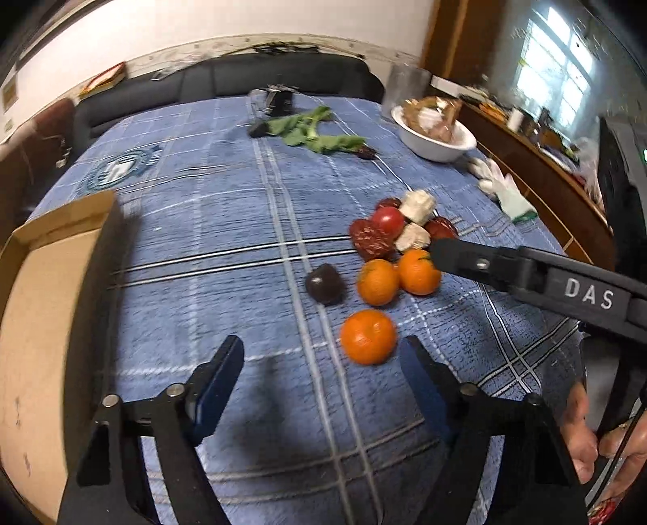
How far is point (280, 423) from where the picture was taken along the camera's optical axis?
11.4 cm

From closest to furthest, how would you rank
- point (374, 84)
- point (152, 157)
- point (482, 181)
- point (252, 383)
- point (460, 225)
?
1. point (252, 383)
2. point (460, 225)
3. point (152, 157)
4. point (482, 181)
5. point (374, 84)

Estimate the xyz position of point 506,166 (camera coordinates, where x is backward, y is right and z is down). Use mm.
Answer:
(-567, 576, -331)

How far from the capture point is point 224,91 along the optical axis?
89.7 cm

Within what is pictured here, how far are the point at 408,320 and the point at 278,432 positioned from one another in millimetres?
112

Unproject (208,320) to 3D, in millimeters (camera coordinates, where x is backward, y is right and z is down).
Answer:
(-147, -74, 31)

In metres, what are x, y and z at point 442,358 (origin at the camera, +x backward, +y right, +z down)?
(-0.147, 0.081, 0.059)

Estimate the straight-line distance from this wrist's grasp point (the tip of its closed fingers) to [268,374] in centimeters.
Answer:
3.9

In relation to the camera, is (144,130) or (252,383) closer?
(252,383)

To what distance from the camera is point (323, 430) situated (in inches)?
4.51

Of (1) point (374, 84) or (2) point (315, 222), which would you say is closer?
(2) point (315, 222)

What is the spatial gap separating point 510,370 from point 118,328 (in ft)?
0.965

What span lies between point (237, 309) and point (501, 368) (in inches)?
7.88

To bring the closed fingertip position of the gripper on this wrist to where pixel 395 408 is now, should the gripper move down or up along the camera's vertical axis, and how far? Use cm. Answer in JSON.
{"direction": "down", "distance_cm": 4.5}

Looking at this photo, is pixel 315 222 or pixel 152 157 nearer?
pixel 315 222

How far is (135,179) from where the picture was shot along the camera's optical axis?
0.239 m

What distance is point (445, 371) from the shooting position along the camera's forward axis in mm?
80

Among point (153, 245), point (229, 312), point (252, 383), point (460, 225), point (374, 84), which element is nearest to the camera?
point (252, 383)

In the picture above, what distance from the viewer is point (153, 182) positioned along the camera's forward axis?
0.234 meters

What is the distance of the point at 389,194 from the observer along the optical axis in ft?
0.851

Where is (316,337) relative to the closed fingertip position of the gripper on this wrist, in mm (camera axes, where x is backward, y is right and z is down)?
(-20, -3, 6)

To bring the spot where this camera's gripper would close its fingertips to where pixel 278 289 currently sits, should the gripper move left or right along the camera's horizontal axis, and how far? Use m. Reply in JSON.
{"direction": "left", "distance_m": 0.030}

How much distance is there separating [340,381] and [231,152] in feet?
0.974

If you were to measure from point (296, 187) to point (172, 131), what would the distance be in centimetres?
31.7

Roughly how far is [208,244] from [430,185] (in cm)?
26.7

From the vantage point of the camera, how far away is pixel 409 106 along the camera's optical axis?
11.71 inches

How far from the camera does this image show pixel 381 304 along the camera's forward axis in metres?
0.160
